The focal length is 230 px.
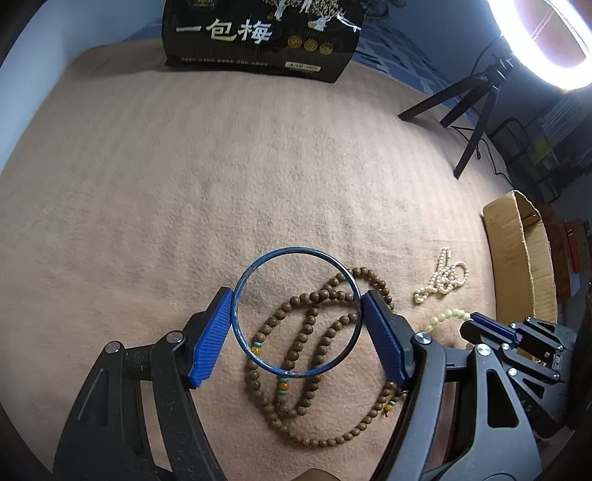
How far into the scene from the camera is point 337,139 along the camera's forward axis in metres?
0.22

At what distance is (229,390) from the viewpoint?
0.11 metres

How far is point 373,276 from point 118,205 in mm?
204

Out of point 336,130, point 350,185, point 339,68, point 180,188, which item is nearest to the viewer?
point 180,188

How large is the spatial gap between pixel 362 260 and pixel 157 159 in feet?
0.61

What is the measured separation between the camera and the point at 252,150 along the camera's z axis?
18.3 cm

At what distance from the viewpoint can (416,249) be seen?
0.19 metres

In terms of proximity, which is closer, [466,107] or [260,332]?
[260,332]

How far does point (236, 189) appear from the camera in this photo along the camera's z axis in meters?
0.17

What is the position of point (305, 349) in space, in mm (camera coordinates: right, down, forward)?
(5, 75, 135)

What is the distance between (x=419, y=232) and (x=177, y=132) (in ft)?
0.81

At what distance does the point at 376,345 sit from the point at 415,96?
440 mm

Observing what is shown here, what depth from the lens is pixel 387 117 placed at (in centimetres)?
26.7

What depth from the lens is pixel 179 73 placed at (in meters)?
0.20

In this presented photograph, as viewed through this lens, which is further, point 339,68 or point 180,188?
point 339,68

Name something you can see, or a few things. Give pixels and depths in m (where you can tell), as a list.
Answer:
- tan blanket [222, 178]: 0.166 m
- beads [307, 333]: 0.136 m
- ring light [538, 41]

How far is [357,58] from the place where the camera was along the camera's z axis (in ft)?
1.23

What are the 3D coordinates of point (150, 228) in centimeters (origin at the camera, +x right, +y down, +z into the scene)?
(-10.2, -0.3, 13.6)
